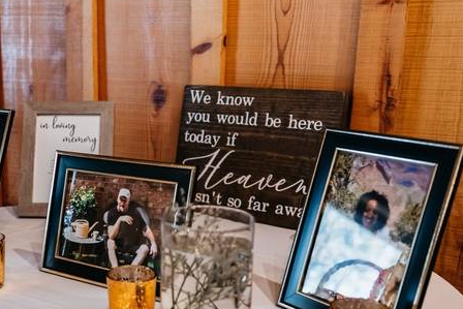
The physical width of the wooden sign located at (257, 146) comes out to 28 cm.
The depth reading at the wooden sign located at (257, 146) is 122 cm.
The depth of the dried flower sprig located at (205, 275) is 76 cm.
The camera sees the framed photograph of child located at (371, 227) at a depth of 85 cm.
